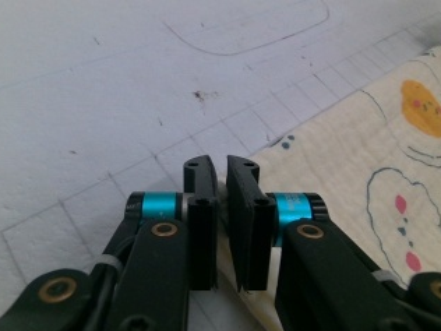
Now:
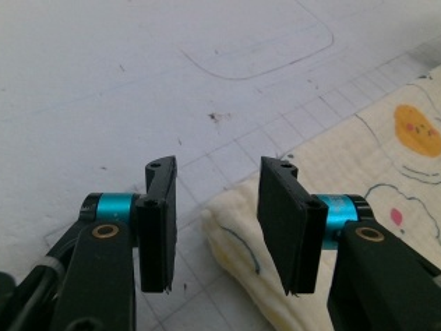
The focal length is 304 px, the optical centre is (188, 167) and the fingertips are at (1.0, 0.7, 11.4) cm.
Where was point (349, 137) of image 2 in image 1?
[356, 114]
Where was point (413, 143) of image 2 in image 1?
[420, 121]
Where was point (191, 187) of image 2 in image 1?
[173, 173]
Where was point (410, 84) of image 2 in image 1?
[414, 60]
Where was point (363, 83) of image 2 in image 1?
[360, 60]
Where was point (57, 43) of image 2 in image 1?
[22, 12]
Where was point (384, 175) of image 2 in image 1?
[389, 157]
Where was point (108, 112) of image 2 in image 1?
[79, 89]
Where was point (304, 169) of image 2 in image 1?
[305, 153]
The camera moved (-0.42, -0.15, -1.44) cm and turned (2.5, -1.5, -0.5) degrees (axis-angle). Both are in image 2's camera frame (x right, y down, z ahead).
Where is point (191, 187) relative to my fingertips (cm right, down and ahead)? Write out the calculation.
Match in image 1: (173, 173)
Lens distortion: small
With the camera's turn undone = (173, 173) rotated by (-2.5, 1.5, 0.5) degrees = (181, 186)
Parallax in x = 181 - 191 = -10 px
Pixels from centre = 181 - 188 = -7 px
Depth = (focal length * move right - pixels from centre * move ahead) / parallax = (304 * (-0.42) - (-7) * (-1.44)) / (-10) = (-127.68 - 10.08) / (-10) = -137.76 / (-10) = 13.8 cm
Right of the camera = (x - centre x) * depth / focal length = (191 - 188) * 13.8 / 304 = 0.1 cm
Down from the camera = (y - centre y) * depth / focal length = (187 - 167) * 13.8 / 304 = 0.9 cm
From the fingertips = (right, down, depth) - fingertips = (0.1, 0.9, 13.8) - (1.0, 0.7, 11.4) = (-0.9, 0.2, 2.4) cm
Would closing now pinch that exact spot? no
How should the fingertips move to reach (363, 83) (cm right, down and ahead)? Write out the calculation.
Match in image 1: (360, 60)
Lens distortion: small
With the camera's turn undone = (360, 60) rotated by (-2.5, 1.5, 0.5) degrees = (369, 75)
Parallax in y = 75 - 83 = -8 px, too small to triangulate
Estimated depth: about 22.0 cm
Right of the camera: about 12.8 cm
Down from the camera: about -6.2 cm
From the fingertips = (right, down, depth) - fingertips = (12.8, -6.2, 22.0) - (1.0, 0.7, 11.4) = (11.8, -6.9, 10.6) cm
Would closing now pinch that exact spot? no
